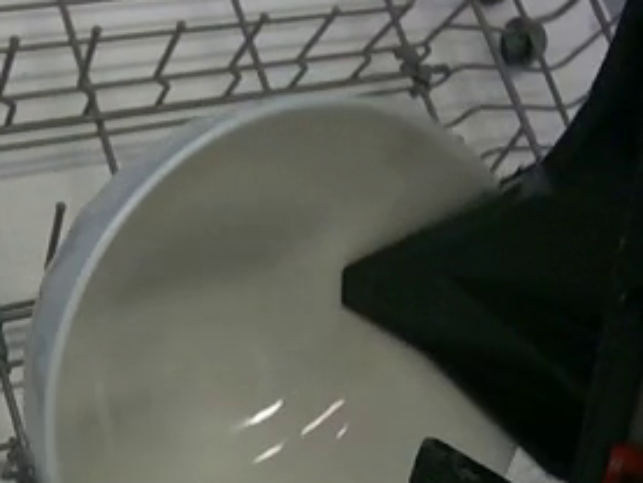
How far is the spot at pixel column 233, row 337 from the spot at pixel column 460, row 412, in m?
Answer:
It comes to 0.057 m.
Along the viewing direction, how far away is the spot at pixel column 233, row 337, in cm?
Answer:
Depth: 21.7 cm.
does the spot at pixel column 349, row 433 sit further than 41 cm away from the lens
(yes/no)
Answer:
no
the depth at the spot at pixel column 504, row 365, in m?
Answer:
Close to 0.207 m.
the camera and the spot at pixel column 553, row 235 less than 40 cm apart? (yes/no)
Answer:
yes
